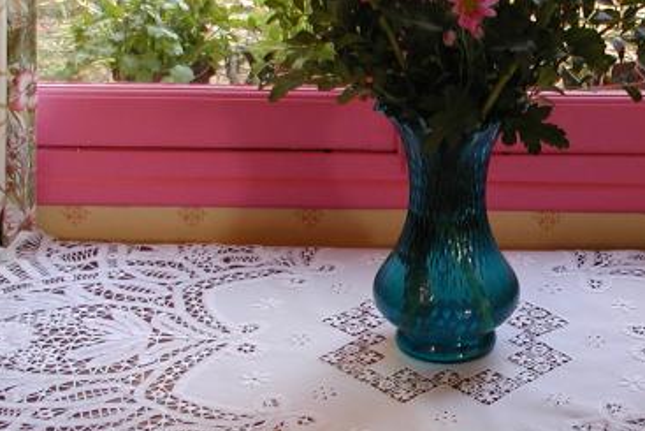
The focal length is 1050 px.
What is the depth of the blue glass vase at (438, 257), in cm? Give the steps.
Edges: (482, 128), (466, 362)
True span ≈ 25.4 cm
Span in the image = √((482 - 466)² + (362 - 128)²) = 235 px
Depth = focal length × true span / span in the image = 1050 × 25.4 / 235 = 113.5 cm
